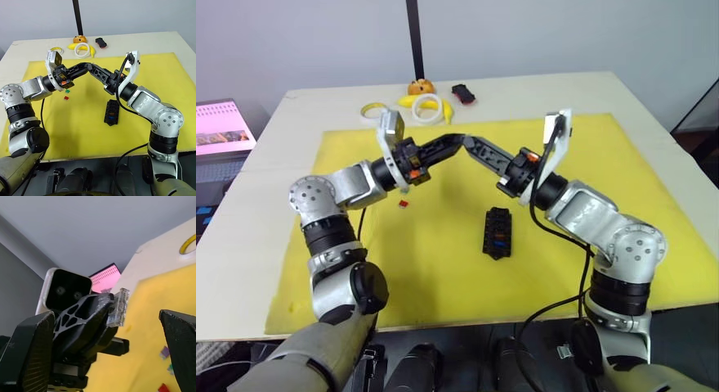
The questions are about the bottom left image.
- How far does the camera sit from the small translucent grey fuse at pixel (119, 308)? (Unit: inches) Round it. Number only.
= 4
